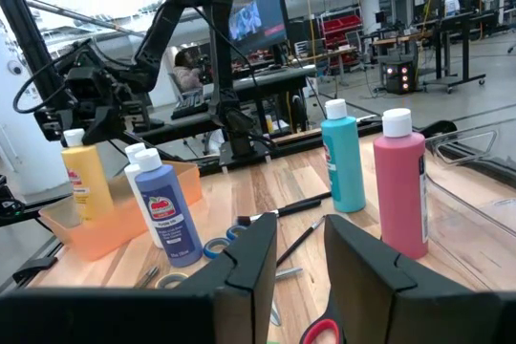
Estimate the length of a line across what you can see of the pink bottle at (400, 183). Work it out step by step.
Actual span ≈ 4.7 cm
Endpoints: (377, 184), (425, 182)
Apparent span = √((425 - 377)² + (184 - 182)²) = 48 px
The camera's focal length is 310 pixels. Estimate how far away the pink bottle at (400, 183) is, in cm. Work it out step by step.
Distance = focal length · actual span / apparent span = 310 · 4.7 / 48 = 30.4 cm
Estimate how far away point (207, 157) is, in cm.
84.2
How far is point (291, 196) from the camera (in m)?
0.553
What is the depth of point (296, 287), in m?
0.340
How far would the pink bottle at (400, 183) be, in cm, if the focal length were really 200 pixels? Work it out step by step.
Distance = focal length · actual span / apparent span = 200 · 4.7 / 48 = 19.6 cm
